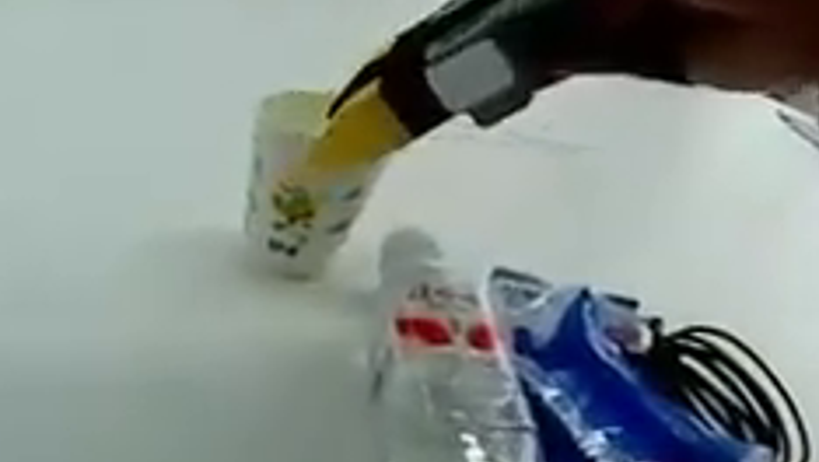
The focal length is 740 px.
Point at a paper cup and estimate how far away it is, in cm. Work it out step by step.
Position in the image: (299, 215)
Opposite edges: (249, 178), (370, 192)
Size in pixels = √((370 − 249)² + (192 − 178)²) = 122 px
Real size ≈ 6.0 cm
Distance = focal length × real size / size in pixels = 740 × 6.0 / 122 = 36.4 cm
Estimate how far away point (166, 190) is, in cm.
41.8
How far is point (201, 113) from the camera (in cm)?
51.0
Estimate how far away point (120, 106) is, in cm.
48.4
